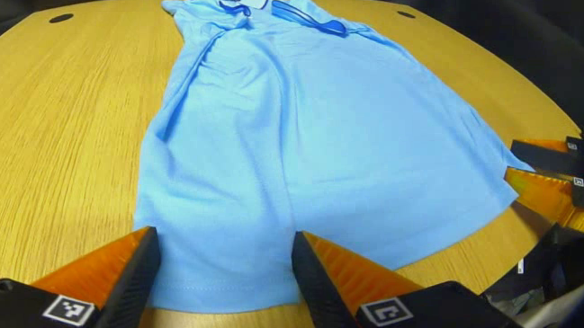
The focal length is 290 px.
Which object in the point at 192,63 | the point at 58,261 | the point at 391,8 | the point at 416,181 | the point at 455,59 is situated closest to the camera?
the point at 58,261

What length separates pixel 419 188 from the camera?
20.4 centimetres

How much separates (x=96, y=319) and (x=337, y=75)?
0.309 metres

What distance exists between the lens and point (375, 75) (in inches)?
12.33

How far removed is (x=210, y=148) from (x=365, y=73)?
0.215m

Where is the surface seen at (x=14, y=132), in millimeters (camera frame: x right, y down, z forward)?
(-236, -22, 162)

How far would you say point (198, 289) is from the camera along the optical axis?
13.1cm

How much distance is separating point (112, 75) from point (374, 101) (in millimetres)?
273

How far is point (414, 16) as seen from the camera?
2.027 feet

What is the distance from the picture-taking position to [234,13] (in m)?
0.382

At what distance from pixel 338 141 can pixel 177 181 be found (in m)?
0.125

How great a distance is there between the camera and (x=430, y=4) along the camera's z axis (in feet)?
2.568

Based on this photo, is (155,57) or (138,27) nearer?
(155,57)

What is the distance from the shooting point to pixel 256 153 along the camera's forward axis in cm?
19.7

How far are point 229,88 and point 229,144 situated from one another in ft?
0.253

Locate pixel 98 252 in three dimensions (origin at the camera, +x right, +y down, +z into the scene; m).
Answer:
(-0.083, 0.049, 0.103)

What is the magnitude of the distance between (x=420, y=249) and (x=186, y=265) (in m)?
0.143

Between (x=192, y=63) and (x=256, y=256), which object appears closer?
(x=256, y=256)

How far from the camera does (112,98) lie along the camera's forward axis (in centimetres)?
21.7

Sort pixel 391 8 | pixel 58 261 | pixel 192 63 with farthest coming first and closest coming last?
pixel 391 8 > pixel 192 63 > pixel 58 261

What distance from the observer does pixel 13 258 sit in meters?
0.102

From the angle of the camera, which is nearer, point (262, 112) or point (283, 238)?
point (283, 238)

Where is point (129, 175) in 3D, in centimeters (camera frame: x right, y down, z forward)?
(-10.6, 1.2, 16.8)
